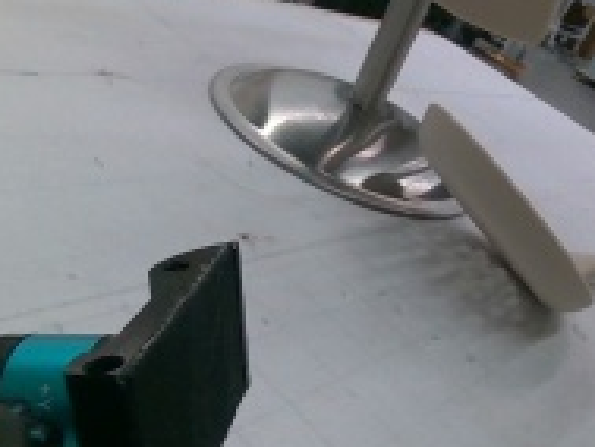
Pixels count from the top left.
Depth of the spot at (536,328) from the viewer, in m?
Roughly 0.268m.

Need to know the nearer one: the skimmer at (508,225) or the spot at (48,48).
The skimmer at (508,225).

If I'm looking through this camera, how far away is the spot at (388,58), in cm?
Roughly 33.7cm.

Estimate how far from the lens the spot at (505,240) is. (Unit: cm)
Roughly 24.5cm.

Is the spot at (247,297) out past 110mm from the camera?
Yes.

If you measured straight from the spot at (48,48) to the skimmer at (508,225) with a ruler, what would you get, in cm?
Roughly 21.2cm.

